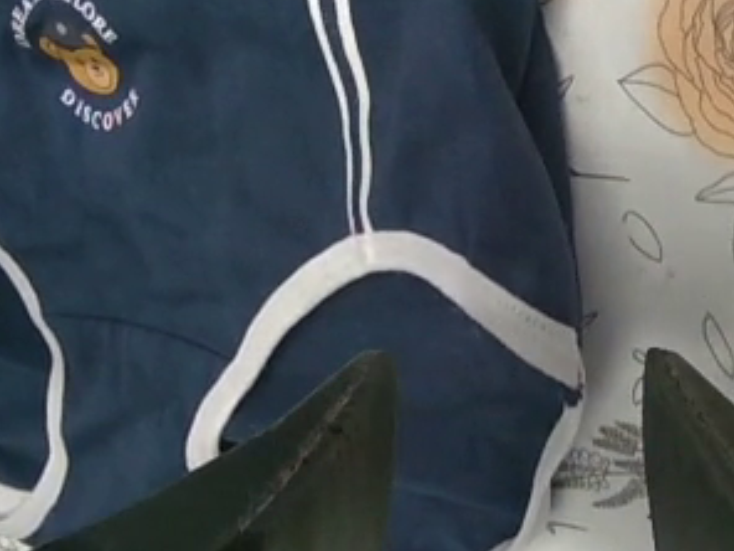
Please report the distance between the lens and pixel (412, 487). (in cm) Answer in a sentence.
The depth of pixel (412, 487) is 21.5 centimeters.
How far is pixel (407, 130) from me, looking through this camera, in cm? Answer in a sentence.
The camera is separated from pixel (407, 130) by 17.7 centimeters.
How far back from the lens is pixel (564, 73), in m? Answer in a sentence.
The estimated depth of pixel (564, 73) from the camera is 0.174 meters.
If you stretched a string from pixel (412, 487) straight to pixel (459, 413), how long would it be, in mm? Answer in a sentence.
The real-world distance between pixel (412, 487) and pixel (459, 413) is approximately 20 millimeters.
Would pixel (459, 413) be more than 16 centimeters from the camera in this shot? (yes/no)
yes
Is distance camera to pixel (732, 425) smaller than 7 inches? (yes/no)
yes
